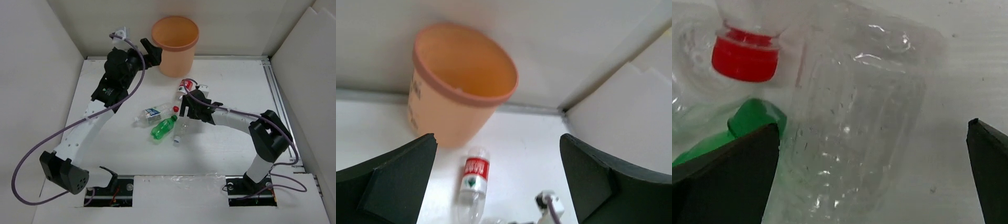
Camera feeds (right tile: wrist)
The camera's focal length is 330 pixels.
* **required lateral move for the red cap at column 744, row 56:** Left
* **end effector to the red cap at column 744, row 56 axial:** 3.1 centimetres
